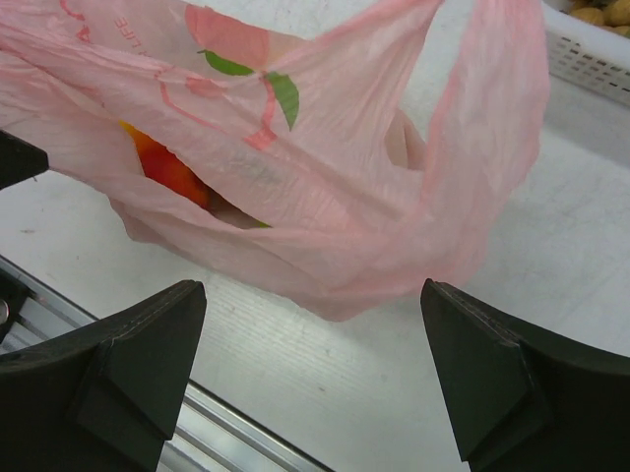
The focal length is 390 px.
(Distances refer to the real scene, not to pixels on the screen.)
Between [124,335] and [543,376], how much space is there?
0.285ft

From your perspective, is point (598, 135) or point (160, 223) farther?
point (598, 135)

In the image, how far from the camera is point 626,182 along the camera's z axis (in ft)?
1.063

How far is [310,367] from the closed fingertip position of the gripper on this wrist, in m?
0.228

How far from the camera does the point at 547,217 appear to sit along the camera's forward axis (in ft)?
1.088

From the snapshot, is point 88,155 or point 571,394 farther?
point 88,155

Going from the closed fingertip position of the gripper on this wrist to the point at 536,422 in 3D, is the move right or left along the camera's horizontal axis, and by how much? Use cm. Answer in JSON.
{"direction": "right", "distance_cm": 4.4}

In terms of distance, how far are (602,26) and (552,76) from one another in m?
0.058

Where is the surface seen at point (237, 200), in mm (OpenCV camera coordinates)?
(-43, -20, 224)

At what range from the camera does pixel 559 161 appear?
0.335 m

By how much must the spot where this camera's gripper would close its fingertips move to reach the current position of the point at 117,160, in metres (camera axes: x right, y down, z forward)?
(-0.123, -0.066, 0.099)

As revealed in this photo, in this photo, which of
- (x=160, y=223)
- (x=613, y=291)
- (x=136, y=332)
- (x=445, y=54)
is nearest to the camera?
(x=136, y=332)

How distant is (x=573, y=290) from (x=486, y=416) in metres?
0.290

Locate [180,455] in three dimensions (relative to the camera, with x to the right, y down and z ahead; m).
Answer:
(-0.126, 0.211, 0.366)

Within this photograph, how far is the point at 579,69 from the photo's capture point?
0.308 metres

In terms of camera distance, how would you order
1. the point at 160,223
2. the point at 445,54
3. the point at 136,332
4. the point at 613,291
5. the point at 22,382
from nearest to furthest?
the point at 22,382, the point at 136,332, the point at 160,223, the point at 613,291, the point at 445,54

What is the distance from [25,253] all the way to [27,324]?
0.078 meters

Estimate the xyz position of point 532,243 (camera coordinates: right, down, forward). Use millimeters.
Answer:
(189, 7, 332)

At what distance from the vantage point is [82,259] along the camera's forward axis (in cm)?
40.8

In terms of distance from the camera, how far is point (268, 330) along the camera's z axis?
364mm

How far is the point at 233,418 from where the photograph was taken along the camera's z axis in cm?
36.2

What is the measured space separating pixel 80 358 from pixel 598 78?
0.390 metres

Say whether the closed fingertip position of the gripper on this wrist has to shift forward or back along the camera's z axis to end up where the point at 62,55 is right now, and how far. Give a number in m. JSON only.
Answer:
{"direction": "forward", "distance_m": 0.056}

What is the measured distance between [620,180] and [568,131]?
59 mm

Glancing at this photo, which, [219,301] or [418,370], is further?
[219,301]

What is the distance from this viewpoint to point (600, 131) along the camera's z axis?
0.332 metres

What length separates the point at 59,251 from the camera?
41.3cm
